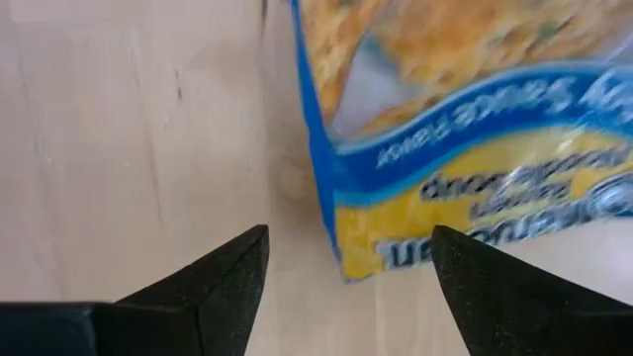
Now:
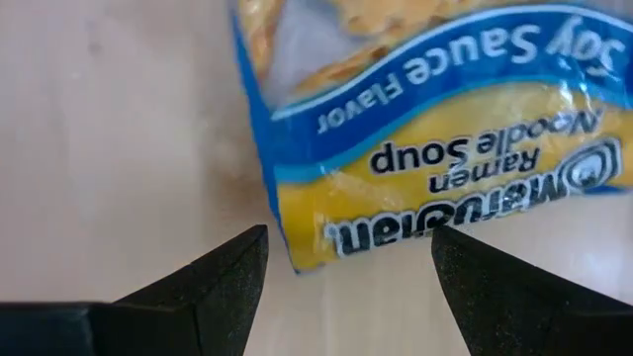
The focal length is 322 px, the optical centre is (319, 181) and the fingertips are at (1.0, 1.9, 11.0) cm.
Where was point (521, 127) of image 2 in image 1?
[556, 161]
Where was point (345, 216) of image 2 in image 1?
[396, 235]
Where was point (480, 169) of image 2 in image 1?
[517, 197]
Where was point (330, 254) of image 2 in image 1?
[380, 267]
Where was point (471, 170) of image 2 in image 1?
[509, 198]
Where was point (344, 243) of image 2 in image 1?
[394, 258]
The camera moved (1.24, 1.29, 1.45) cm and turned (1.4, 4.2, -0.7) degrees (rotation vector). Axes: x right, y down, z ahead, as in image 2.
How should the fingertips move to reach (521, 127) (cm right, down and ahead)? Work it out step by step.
Same point in image 1: (556, 161)
Lens distortion: small
With the camera's turn undone = (556, 161) rotated by (-1.4, -4.2, 0.7) degrees = (521, 172)
Disparity in y = 172 - 127 = 45 px
Pixels from centre = 172 - 181 = -9 px
Depth = (focal length × move down - pixels from centre × move ahead) / disparity = (322 × 1.29 - (-9) × 1.45) / 45 = (415.38 - (-13.05)) / 45 = 428.43 / 45 = 9.5 cm
Right of the camera = (x - centre x) × depth / focal length = (521 - 319) × 9.5 / 322 = 6.0 cm
Down from the camera = (y - centre y) × depth / focal length = (127 - 181) × 9.5 / 322 = -1.6 cm
Offset = (right, down, depth) - fingertips = (6.0, -1.6, 9.5) - (1.0, 1.9, 11.0) = (5.0, -3.5, -1.5) cm
Between the fingers? no
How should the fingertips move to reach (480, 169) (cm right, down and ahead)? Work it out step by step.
Same point in image 1: (517, 197)
Lens distortion: small
With the camera's turn undone = (517, 197) rotated by (-1.4, -4.2, 0.7) degrees = (486, 206)
Disparity in y = 206 - 169 = 37 px
Pixels from centre = 206 - 181 = 25 px
Depth = (focal length × move down - pixels from centre × move ahead) / disparity = (322 × 1.29 - 25 × 1.45) / 37 = (415.38 - 36.25) / 37 = 379.13 / 37 = 10.2 cm
Right of the camera = (x - centre x) × depth / focal length = (480 - 319) × 10.2 / 322 = 5.1 cm
Down from the camera = (y - centre y) × depth / focal length = (169 - 181) × 10.2 / 322 = -0.4 cm
Offset = (right, down, depth) - fingertips = (5.1, -0.4, 10.2) - (1.0, 1.9, 11.0) = (4.1, -2.3, -0.8) cm
Between the fingers? no
